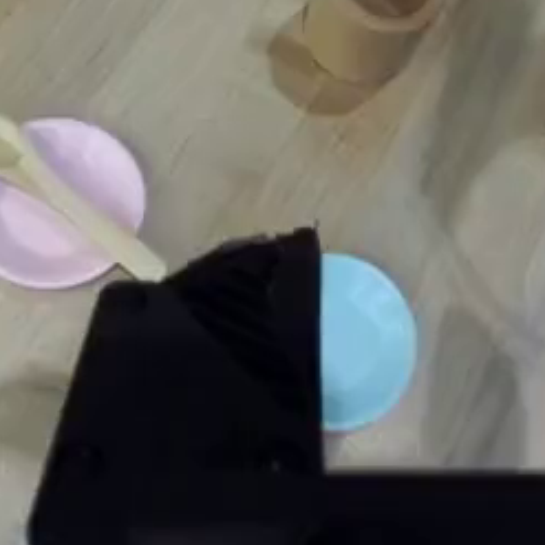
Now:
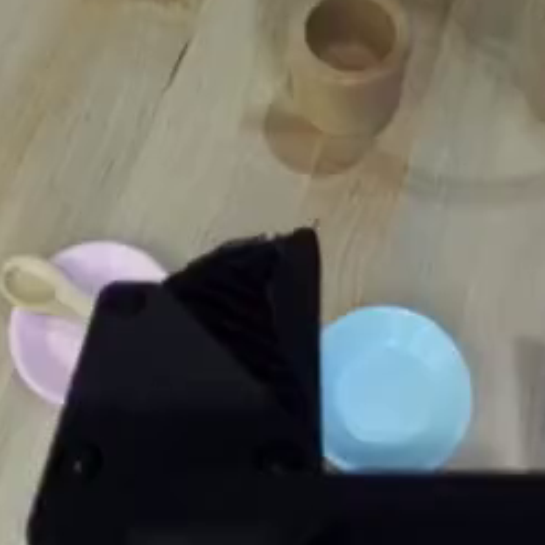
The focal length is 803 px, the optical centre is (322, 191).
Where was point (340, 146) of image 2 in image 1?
[340, 90]
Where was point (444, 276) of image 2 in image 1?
[412, 243]
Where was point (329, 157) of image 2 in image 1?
[327, 98]
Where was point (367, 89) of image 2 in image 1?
[388, 40]
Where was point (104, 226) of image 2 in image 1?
[83, 105]
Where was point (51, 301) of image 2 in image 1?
[13, 167]
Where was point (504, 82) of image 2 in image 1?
[511, 70]
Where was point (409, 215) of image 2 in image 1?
[391, 174]
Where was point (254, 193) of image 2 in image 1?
[244, 113]
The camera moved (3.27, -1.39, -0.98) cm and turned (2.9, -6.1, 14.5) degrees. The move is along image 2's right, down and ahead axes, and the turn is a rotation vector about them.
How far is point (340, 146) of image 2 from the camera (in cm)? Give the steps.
In image 1: (340, 90)
Lens distortion: small
Without the rotation = (340, 90) rotated by (-2.9, 6.1, -14.5) degrees = (404, 118)
Parallax in x = 404 - 340 = 64 px
Pixels from centre = 404 - 322 = 82 px
Depth = (focal length × move right - pixels from centre × move ahead) / parallax = (803 × 3.27 - 82 × (-0.98)) / 64 = (2625.81 - (-80.36)) / 64 = 2706.17 / 64 = 42.3 cm
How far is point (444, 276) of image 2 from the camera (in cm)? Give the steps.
In image 1: (412, 243)
Lens distortion: small
Without the rotation = (412, 243) rotated by (-2.9, 6.1, -14.5) degrees = (515, 249)
Parallax in x = 515 - 444 = 71 px
Pixels from centre = 515 - 322 = 193 px
Depth = (focal length × move right - pixels from centre × move ahead) / parallax = (803 × 3.27 - 193 × (-0.98)) / 71 = (2625.81 - (-189.14)) / 71 = 2814.95 / 71 = 39.6 cm
